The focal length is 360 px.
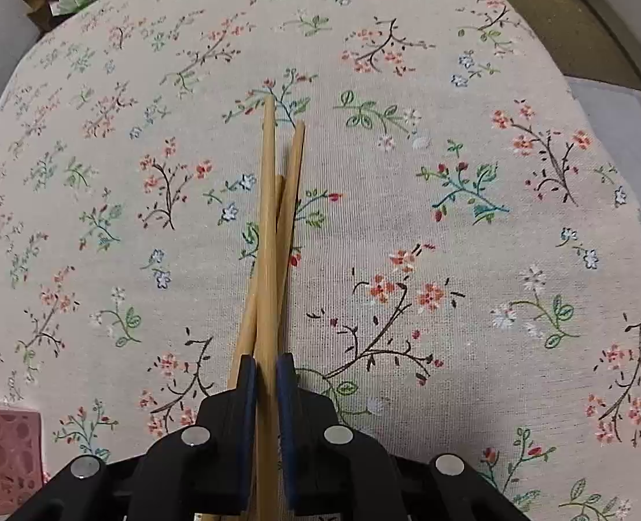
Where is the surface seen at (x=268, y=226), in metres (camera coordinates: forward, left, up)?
(0.150, 0.022, 0.015)

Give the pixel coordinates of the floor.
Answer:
(557, 13)

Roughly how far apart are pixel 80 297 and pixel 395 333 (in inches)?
6.89

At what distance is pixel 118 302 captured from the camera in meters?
0.168

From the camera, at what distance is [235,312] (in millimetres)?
153

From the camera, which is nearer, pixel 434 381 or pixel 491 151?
pixel 434 381

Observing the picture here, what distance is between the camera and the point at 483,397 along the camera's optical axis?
4.74 inches

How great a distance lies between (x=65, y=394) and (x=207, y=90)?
0.207 meters

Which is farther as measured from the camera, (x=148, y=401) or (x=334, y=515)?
(x=148, y=401)

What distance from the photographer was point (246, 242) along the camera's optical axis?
0.163 meters

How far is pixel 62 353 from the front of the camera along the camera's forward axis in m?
0.166

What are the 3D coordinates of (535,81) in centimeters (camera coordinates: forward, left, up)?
(15.5, -12.5, 10.0)

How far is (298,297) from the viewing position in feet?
0.489

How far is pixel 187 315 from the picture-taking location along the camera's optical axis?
6.18 inches

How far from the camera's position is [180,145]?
191mm

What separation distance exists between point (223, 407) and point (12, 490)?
0.179 metres

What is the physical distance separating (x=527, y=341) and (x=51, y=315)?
258mm

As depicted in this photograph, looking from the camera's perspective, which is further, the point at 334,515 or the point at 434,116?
the point at 434,116
